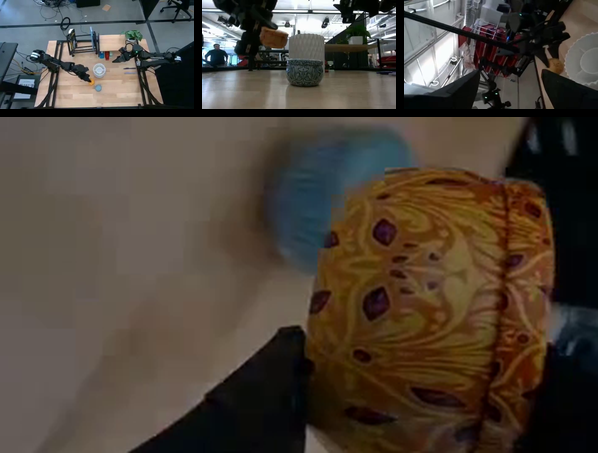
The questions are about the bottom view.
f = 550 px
Input: What distance separates the point at <116, 289> from the camera?
Output: Roughly 17.2 cm
Input: I want to know how far the point at <61, 143> is from the camera.
Output: Roughly 15.0 cm
Input: Give me the depth of the orange patterned tin near <427, 331>.
Output: Roughly 8.5 cm
Input: How far would I have to move to get from the orange patterned tin near <427, 331> to the point at <373, 297> in a straight line?
Output: Roughly 1.0 cm
